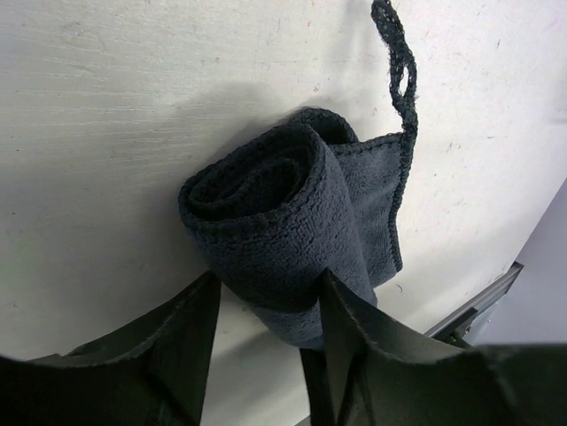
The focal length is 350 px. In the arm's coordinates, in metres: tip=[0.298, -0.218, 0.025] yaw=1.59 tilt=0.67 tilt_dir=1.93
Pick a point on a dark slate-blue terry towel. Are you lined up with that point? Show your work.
Dark slate-blue terry towel: at (304, 201)
Spot straight below the gripper: (270, 272)
Gap right in the image ~ 0.003 m
Gap up in the image ~ 0.045 m
Image right, in the arm's axes = (cos(yaw), sin(yaw)) = (cos(1.59), sin(1.59)) = (-0.019, 1.000)
Image up, in the arm's axes = (-sin(yaw), cos(yaw)) = (-1.000, -0.019)
Move = gap right * image right + gap up * image up = 0.003 * (-0.019, 1.000) + 0.045 * (-1.000, -0.019) = (-0.045, 0.002) m
Target = tip + move = (0.298, -0.218) + (-0.045, 0.002) = (0.253, -0.216) m
Length of the move = sqrt((-0.045)**2 + 0.002**2) = 0.045 m
Lined up (within 0.02 m)? 0.045 >= 0.02, so no
